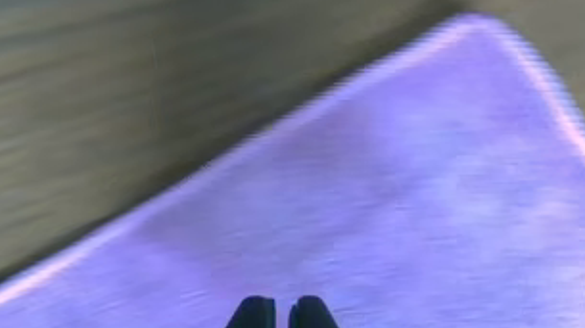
How much distance separates the camera from the spot at (545, 112)?
a. 206 mm
b. 666 mm
c. 115 mm
d. 370 mm
a
Give me the range from the camera to the spot at (311, 140).
a. 379 mm
b. 202 mm
b
Tell me the distance from the viewpoint to the spot at (213, 89).
a. 907 mm
b. 204 mm
c. 430 mm
b
What depth does the camera see the spot at (528, 261) at?
a. 137 mm
b. 294 mm
c. 94 mm
d. 201 mm
d
Can you measure the spot at (280, 154) to the spot at (545, 112)?
a. 88 mm
b. 161 mm
a
Estimate the true distance between the spot at (117, 215) and the spot at (213, 89).
a. 78 mm
b. 33 mm
c. 51 mm
c
distance from the spot at (528, 261) to the spot at (311, 140)?
a. 41 mm
b. 78 mm
b
